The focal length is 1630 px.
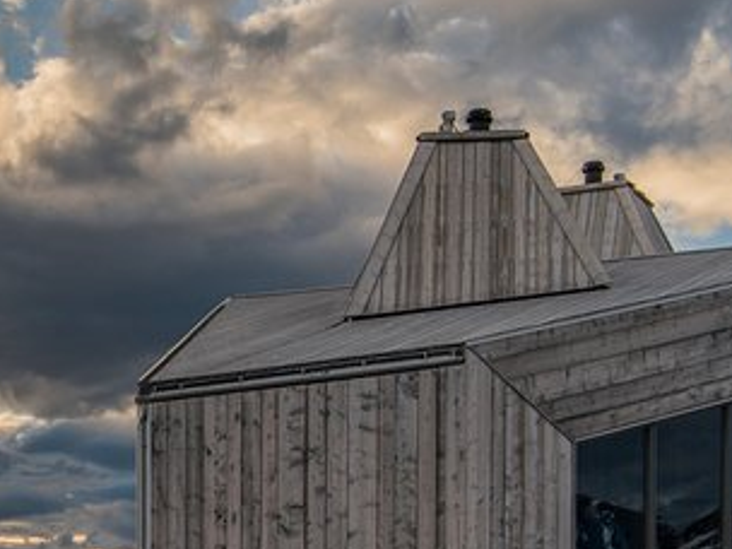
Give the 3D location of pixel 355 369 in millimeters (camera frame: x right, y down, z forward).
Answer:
(-161, 1337, 23006)

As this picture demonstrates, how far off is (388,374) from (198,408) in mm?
3295

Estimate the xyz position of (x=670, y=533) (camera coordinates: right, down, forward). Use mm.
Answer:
(4219, 3619, 23466)

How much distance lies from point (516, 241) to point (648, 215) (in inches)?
339

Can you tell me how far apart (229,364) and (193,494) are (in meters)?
2.21

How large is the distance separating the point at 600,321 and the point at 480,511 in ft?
10.3

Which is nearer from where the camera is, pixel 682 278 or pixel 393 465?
pixel 393 465

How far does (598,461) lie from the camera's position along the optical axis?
22933 millimetres

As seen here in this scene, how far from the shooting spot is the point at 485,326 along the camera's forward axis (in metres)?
24.2

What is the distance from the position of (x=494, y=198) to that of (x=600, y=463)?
715 centimetres

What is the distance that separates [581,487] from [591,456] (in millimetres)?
457

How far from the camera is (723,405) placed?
24.0 metres

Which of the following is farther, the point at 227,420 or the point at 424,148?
the point at 424,148

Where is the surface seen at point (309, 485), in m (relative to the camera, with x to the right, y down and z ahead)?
(-0.80, 2.98, 23.09)

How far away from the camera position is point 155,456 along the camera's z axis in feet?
80.6

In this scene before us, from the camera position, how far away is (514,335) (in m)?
22.1

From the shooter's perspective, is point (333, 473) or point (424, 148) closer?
point (333, 473)

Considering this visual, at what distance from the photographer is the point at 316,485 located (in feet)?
75.6

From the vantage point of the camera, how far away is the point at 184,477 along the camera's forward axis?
24.2 meters

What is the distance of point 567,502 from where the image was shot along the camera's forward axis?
22.5 meters

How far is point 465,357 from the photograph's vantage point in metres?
22.0
